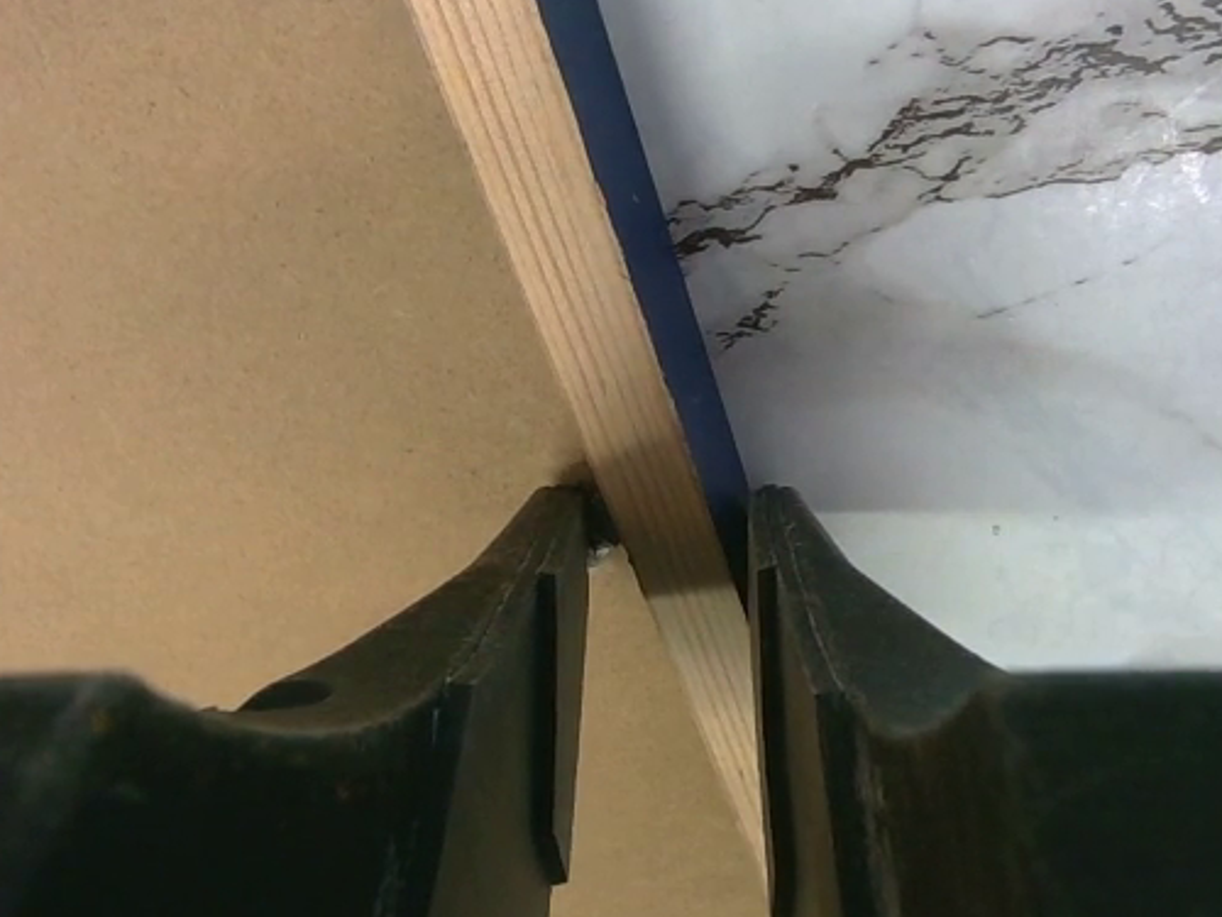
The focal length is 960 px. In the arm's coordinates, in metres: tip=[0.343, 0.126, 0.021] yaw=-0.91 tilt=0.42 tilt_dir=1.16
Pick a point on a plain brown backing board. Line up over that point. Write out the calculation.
Plain brown backing board: at (243, 392)
Where the gripper would land: (673, 511)
Gap right in the picture: about -0.071 m
Gap up in the picture: about 0.015 m
Picture right, in the arm's axes = (cos(yaw), sin(yaw)) = (cos(-0.91), sin(-0.91)) = (0.614, -0.790)
Picture up, in the arm's axes = (-sin(yaw), cos(yaw)) = (0.790, 0.614)
Move = gap right * picture right + gap up * picture up = -0.071 * (0.614, -0.790) + 0.015 * (0.790, 0.614) = (-0.032, 0.065) m
Target = tip + move = (0.343, 0.126) + (-0.032, 0.065) = (0.311, 0.191) m
Distance to move = sqrt((-0.032)^2 + 0.065^2) = 0.072 m
Already lined up (within 0.02 m)? 0.072 >= 0.02, so no
